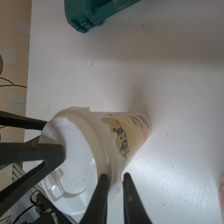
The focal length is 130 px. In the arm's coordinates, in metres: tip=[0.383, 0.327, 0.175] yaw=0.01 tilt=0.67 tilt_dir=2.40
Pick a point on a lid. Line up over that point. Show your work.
Lid: at (80, 166)
Where the gripper would land: (119, 175)
Offset right in the image ≈ -0.033 m
Offset up in the image ≈ 0.003 m
Image right, in the arm's axes = (cos(yaw), sin(yaw)) = (cos(0.01), sin(0.01)) = (1.000, 0.010)
Image up, in the arm's axes = (-sin(yaw), cos(yaw)) = (-0.010, 1.000)
Move = offset right * image right + offset up * image up = -0.033 * (1.000, 0.010) + 0.003 * (-0.010, 1.000) = (-0.033, 0.003) m
Target = tip + move = (0.383, 0.327) + (-0.033, 0.003) = (0.350, 0.330) m
Distance to move = sqrt((-0.033)^2 + 0.003^2) = 0.033 m
Lined up already (within 0.02 m)? 0.033 >= 0.02, so no
